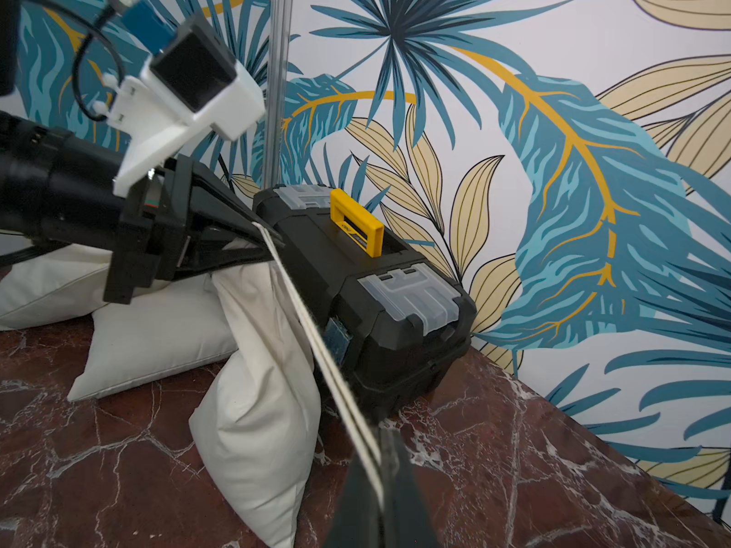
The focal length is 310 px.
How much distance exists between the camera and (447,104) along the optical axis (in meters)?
0.555

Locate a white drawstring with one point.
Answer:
[318, 341]

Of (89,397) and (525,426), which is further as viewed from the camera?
(525,426)

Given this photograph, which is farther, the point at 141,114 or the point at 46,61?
the point at 46,61

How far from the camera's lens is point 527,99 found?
0.479 metres

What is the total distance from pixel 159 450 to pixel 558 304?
0.617 m

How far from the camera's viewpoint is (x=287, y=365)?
11.55 inches

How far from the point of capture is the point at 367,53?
624mm

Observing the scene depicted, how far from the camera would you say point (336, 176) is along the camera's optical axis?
2.506ft

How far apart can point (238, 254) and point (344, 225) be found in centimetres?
29.6

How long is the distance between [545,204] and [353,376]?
0.408 meters

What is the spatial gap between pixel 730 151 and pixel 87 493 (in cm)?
81.6

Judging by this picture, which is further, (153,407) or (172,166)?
(153,407)

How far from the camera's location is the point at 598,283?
19.08 inches

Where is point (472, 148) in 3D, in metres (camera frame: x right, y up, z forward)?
(0.195, 0.213, 0.549)

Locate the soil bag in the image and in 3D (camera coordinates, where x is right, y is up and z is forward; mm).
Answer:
(255,403), at (-93, -103, 268)

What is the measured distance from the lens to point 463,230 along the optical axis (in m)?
0.601

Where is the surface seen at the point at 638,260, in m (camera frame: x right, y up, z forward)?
(0.413, 0.018, 0.445)

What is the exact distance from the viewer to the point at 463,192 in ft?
1.907
